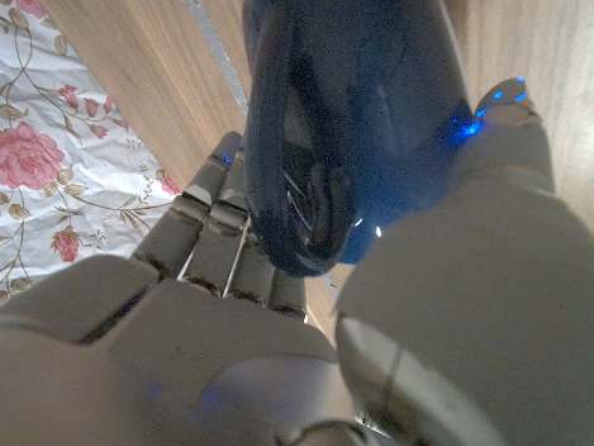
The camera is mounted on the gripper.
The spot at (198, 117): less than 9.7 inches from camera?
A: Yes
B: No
B
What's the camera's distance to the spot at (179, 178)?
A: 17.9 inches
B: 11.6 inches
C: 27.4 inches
A
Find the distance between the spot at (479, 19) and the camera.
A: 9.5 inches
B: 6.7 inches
B
